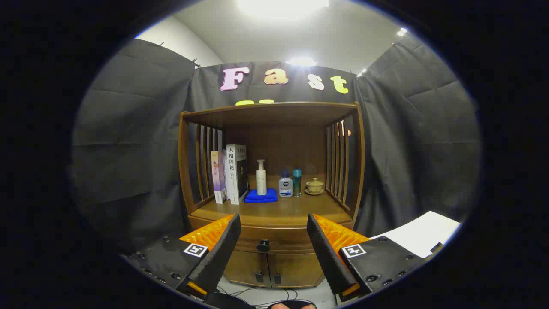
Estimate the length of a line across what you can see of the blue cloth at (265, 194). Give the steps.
Real size ≈ 12.9 cm
Opposite edges: (246, 196), (276, 194)
Apparent size = √((276 − 246)² + (196 − 194)²) = 30 px
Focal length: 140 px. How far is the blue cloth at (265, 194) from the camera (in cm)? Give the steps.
Distance = focal length × real size ÷ apparent size = 140 × 12.9 ÷ 30 = 60.2 cm
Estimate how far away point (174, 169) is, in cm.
81.5
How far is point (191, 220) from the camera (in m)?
0.37
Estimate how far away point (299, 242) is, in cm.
35.0
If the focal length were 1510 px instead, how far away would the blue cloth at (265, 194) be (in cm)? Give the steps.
Distance = focal length × real size ÷ apparent size = 1510 × 12.9 ÷ 30 = 649.3 cm
